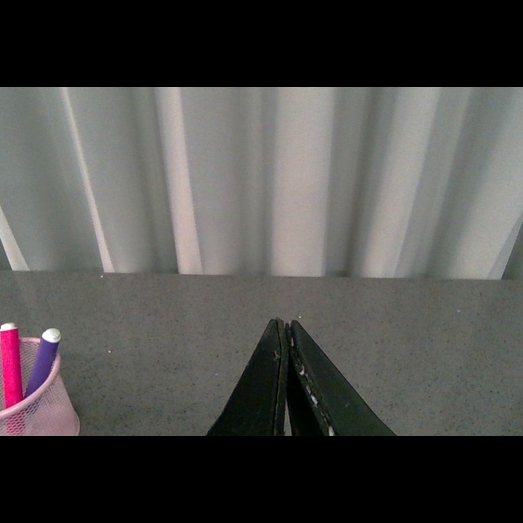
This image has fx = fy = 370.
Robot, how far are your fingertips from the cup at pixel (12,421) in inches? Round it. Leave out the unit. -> 11
